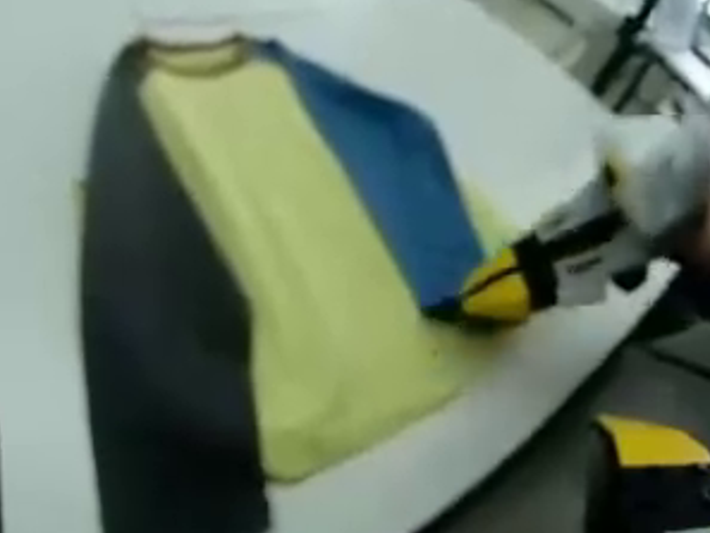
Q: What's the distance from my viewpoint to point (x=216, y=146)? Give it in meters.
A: I'd estimate 0.403 meters.
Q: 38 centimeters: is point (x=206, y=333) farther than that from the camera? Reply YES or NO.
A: NO
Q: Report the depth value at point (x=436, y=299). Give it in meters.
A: Depth: 0.379 meters.
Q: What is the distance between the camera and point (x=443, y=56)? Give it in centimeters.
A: About 70.4 centimeters from the camera.
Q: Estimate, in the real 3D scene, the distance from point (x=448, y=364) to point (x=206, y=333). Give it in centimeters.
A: Close to 16.5 centimeters.
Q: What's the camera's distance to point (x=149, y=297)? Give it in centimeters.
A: Its depth is about 29.4 centimeters.
